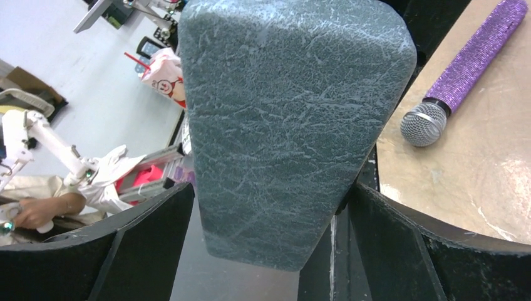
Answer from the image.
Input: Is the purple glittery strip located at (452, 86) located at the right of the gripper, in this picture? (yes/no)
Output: Yes.
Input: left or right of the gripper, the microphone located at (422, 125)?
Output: Right.
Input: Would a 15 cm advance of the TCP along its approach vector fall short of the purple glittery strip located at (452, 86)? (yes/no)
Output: Yes.
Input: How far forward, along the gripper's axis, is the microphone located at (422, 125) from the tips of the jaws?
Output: About 0.173 m.
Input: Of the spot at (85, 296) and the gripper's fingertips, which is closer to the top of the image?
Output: The gripper's fingertips.
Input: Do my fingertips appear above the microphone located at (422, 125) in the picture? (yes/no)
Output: No.
